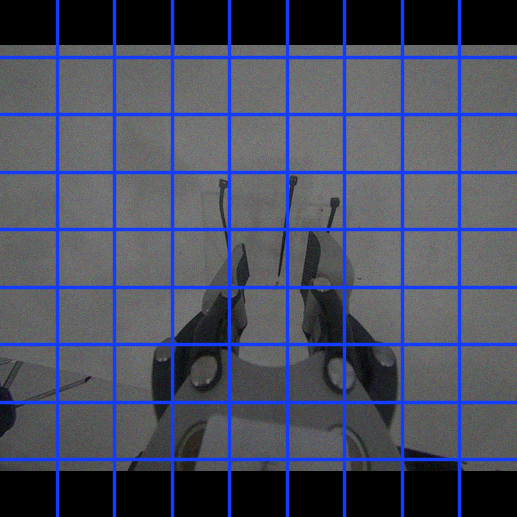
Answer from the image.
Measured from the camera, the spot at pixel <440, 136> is 12.3cm away.
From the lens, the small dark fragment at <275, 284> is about 17.7cm away.
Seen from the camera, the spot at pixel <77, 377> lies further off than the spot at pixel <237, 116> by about 123.5cm.
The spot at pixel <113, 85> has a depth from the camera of 13.9cm.
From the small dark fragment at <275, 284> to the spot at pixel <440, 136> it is 16.8cm.
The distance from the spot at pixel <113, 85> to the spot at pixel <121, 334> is 26.3cm.
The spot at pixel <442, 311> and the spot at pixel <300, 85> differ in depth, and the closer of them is the spot at pixel <300, 85>.
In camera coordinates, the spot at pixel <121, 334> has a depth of 22.9cm.
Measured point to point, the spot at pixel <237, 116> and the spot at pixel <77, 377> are 222.1cm apart.
